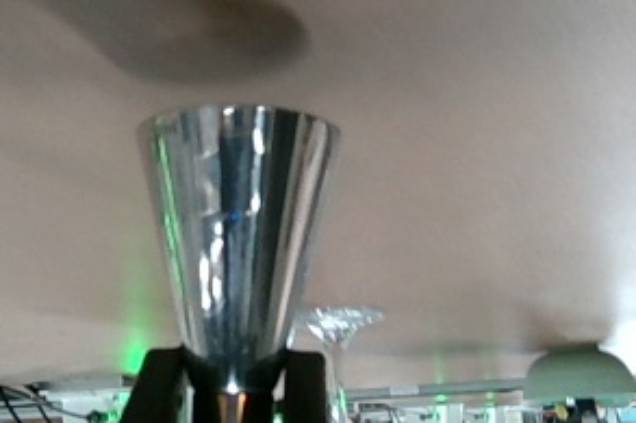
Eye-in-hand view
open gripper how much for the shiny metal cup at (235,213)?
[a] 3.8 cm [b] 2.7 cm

[b] 2.7 cm

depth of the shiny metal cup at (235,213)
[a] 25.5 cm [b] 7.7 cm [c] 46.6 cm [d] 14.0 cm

[d] 14.0 cm

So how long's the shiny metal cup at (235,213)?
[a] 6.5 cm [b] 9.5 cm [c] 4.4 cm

[c] 4.4 cm

